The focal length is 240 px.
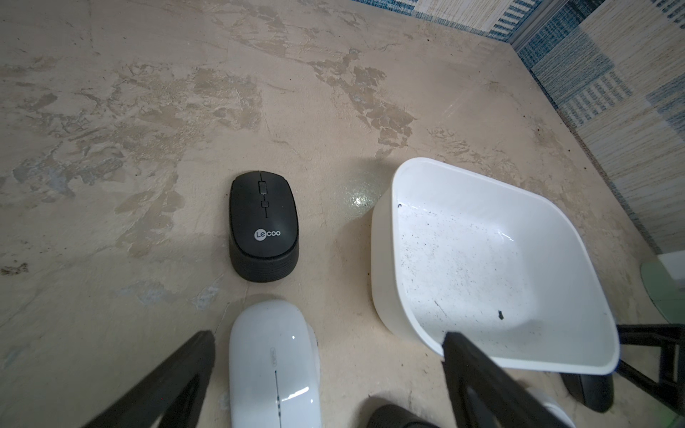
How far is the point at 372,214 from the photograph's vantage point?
0.872ft

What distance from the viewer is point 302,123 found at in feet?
0.941

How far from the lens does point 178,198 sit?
0.683ft

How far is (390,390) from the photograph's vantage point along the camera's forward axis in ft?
0.659

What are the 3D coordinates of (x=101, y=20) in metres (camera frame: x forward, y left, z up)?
(0.256, 0.247, 0.188)

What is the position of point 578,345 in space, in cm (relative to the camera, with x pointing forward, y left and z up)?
(23.4, -24.1, -12.6)

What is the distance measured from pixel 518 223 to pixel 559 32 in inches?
25.65

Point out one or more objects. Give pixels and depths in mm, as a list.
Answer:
- glossy white mouse (274, 366): 156 mm

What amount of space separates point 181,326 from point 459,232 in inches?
11.75

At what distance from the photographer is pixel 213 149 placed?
237mm

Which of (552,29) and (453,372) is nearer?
(453,372)

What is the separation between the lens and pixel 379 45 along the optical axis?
16.20 inches

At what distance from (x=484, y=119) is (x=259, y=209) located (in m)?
0.430

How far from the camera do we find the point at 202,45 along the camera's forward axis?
286 mm

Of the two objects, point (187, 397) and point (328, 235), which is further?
point (328, 235)

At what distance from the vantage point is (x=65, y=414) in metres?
0.140

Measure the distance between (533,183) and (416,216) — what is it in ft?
0.868
